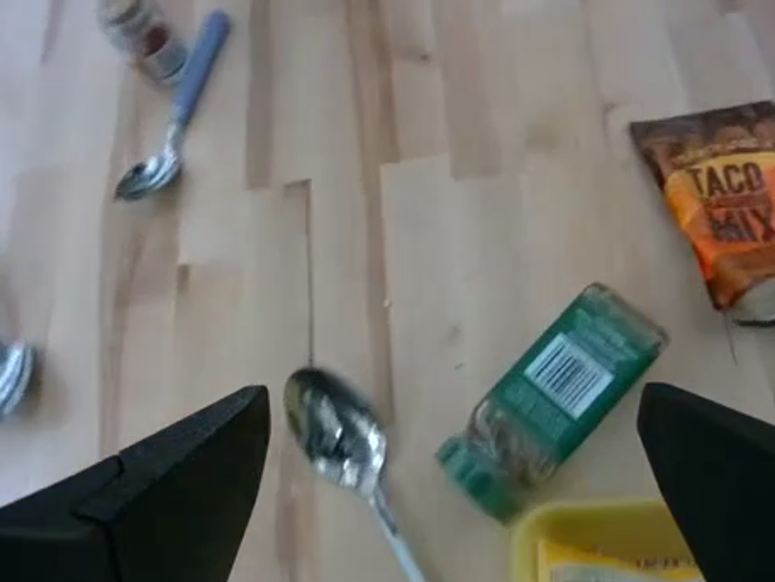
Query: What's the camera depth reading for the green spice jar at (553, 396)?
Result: Roughly 22.9 cm from the viewpoint.
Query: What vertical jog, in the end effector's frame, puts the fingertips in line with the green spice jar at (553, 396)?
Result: It's 5.6 cm down in the gripper's frame.
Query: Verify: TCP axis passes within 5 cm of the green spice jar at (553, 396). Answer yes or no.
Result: no
